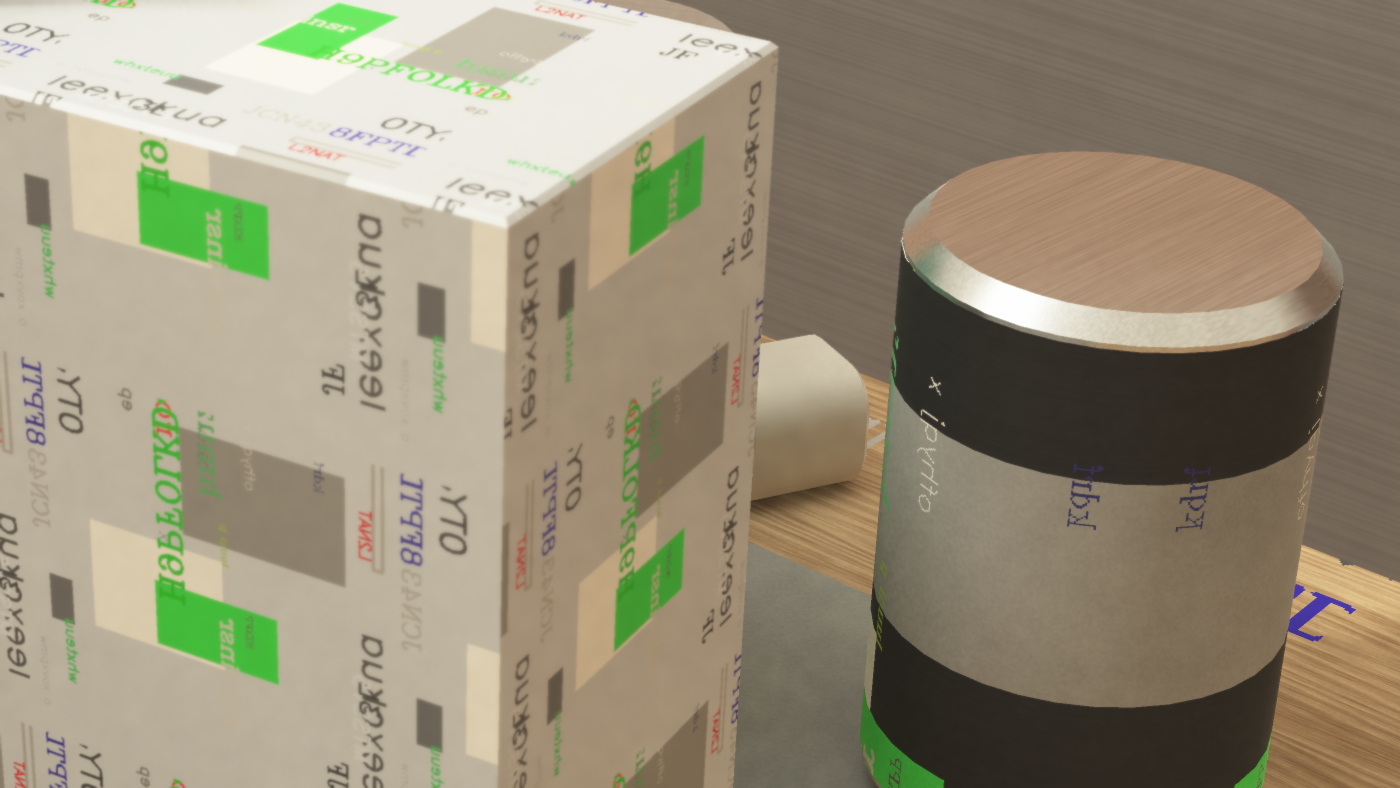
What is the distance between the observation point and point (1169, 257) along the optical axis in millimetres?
490

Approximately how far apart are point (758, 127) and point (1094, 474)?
12.1cm

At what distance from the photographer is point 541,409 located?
0.349m

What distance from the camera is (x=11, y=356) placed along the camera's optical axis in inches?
14.75

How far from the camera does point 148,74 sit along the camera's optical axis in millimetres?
363

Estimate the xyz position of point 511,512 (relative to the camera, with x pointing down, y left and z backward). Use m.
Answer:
(0.014, 0.022, -0.349)

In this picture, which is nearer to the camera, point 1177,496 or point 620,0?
point 1177,496

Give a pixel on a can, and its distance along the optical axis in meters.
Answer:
(1094,476), 0.481 meters

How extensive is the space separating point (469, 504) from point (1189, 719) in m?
0.196

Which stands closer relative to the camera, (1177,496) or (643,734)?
(643,734)

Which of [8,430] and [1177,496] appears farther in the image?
[1177,496]

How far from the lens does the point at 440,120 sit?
35.5 cm

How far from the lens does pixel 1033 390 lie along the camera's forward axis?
47.8 cm

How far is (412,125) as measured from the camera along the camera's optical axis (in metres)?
0.353

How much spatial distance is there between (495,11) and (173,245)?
59 millimetres

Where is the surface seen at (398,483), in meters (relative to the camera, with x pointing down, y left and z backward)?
(0.011, 0.036, -0.352)

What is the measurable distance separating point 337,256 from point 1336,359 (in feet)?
1.802

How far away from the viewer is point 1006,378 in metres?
0.480
